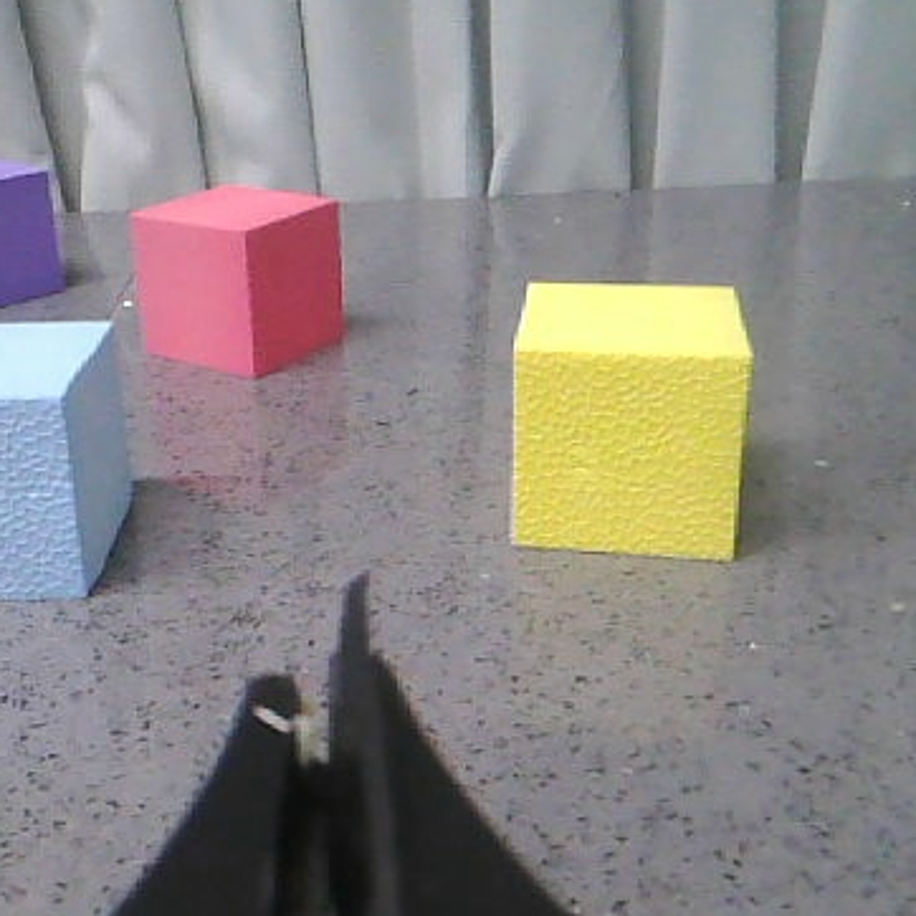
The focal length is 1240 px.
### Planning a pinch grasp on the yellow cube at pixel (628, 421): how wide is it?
About 5.9 cm

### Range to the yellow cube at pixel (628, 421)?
About 33.0 cm

